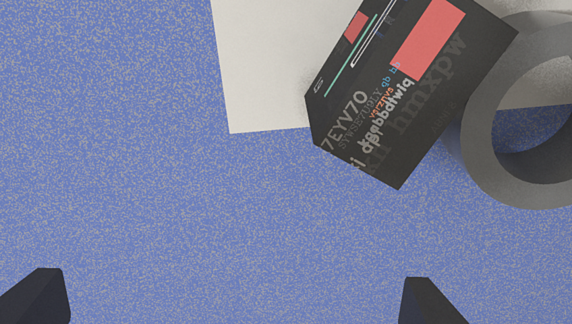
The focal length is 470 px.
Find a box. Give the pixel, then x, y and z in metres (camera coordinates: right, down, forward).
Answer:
[401, 81], at (0.052, -0.036, 0.211)

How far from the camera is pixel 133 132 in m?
0.309

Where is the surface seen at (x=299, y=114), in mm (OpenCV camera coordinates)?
(9, -31, 306)

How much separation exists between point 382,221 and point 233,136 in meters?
0.125

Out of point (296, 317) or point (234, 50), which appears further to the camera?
point (296, 317)

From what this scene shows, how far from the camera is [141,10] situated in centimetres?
27.8

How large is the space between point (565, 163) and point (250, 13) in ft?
0.702

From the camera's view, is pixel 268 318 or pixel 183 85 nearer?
pixel 183 85

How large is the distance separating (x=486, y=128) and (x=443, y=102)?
0.061 m

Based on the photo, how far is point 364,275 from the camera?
360mm

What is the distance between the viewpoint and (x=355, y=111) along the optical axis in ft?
0.710

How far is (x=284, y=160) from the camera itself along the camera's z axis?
320mm

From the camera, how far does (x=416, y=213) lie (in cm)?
33.8

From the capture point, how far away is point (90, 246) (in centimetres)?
34.5

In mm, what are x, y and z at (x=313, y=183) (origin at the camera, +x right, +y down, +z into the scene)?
(19, 15, 327)

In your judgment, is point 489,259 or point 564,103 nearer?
point 564,103

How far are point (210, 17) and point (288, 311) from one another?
0.231 m

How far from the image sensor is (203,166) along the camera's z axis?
320 mm
